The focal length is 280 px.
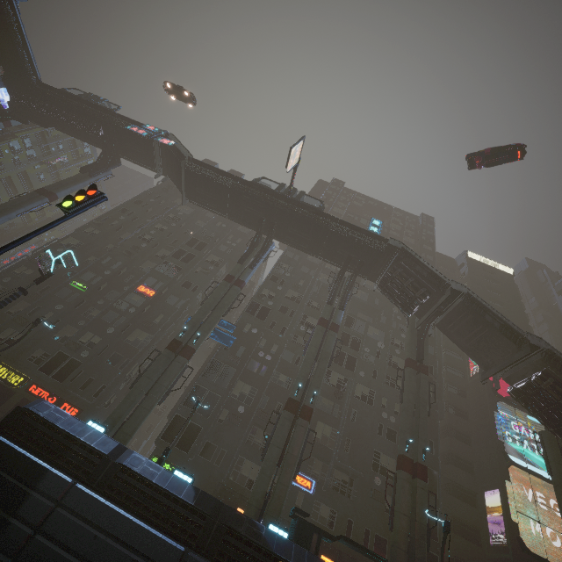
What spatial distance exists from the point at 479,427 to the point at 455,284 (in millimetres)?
18714

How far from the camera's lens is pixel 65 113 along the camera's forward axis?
36750 millimetres

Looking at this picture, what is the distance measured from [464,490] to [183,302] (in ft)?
120

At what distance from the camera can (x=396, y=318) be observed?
40.3m

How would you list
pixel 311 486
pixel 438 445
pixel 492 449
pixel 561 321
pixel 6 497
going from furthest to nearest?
1. pixel 561 321
2. pixel 492 449
3. pixel 438 445
4. pixel 311 486
5. pixel 6 497

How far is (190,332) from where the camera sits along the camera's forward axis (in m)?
24.2

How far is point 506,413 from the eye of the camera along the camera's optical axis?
32.2 metres

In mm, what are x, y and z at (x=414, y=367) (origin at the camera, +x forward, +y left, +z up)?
(26625, -12605, -8196)

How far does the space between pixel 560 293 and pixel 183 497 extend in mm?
88210

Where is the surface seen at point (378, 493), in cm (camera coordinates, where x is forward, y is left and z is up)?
(2475, -862, -1868)

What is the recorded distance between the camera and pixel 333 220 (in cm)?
2992

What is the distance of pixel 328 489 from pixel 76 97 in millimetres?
52854

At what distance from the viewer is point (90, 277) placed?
106 feet

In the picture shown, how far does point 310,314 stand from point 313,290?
3934 mm

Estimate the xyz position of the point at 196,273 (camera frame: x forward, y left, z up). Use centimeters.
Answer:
(3809, 1149, 101)

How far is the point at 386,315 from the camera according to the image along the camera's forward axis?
40.2 metres

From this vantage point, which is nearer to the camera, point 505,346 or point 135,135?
point 505,346

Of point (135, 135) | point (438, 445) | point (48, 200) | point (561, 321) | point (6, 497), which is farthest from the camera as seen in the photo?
point (561, 321)

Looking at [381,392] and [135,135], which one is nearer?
[381,392]

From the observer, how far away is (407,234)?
5706 cm

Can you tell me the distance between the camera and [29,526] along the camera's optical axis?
38.8ft

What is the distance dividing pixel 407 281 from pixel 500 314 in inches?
323

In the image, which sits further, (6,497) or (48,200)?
(48,200)
